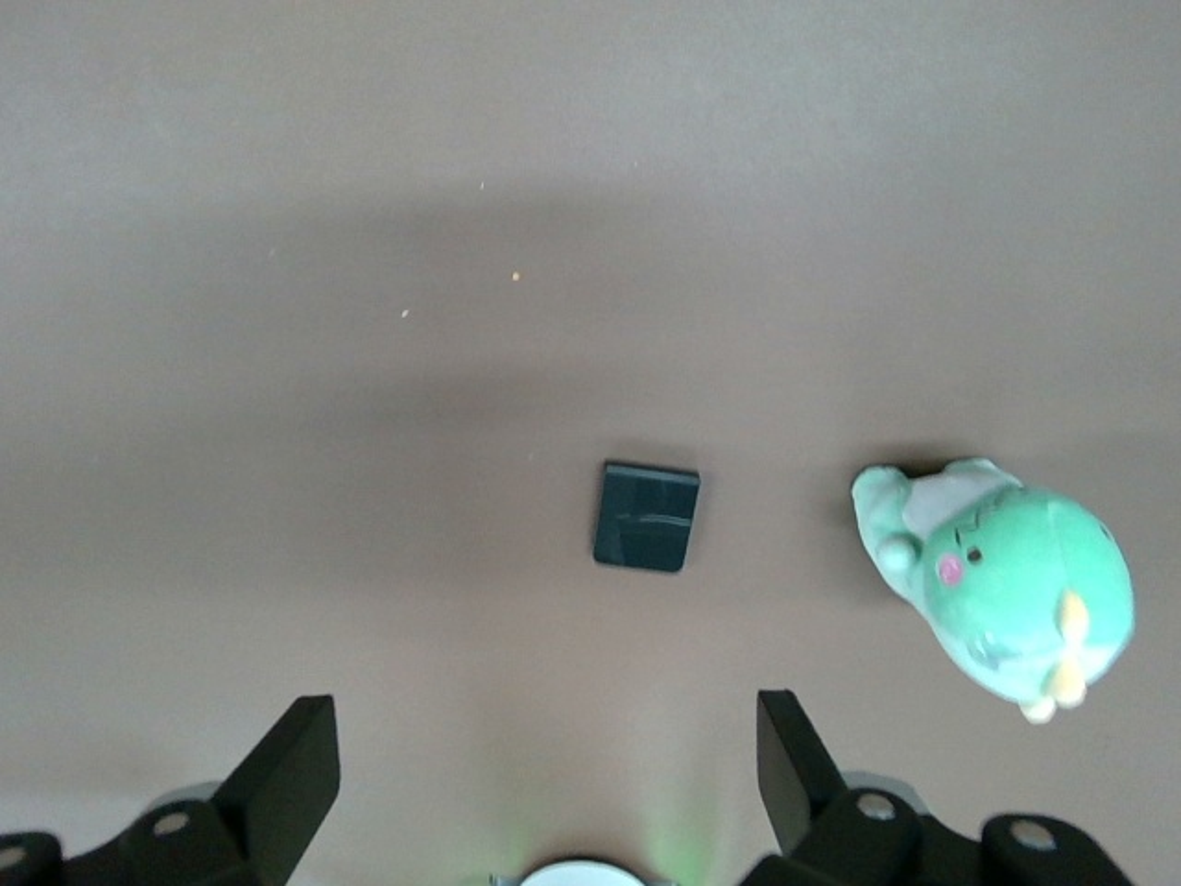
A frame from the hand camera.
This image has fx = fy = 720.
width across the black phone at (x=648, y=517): 7.0 cm
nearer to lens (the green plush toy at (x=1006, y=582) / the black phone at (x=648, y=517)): the green plush toy
